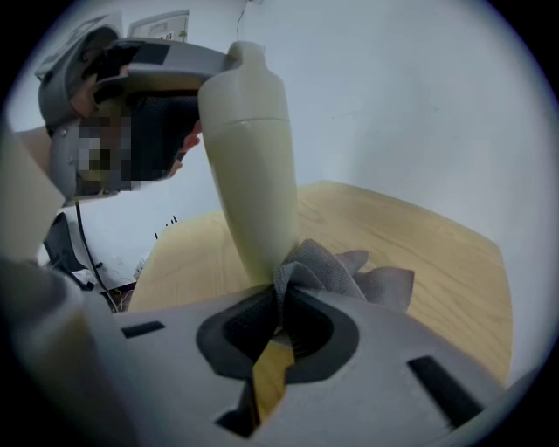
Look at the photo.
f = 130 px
Locate the cream drink container with one point. -> (253, 174)
At which pixel can you see a grey cloth, and how far away, in millimetres? -> (336, 266), 107 millimetres
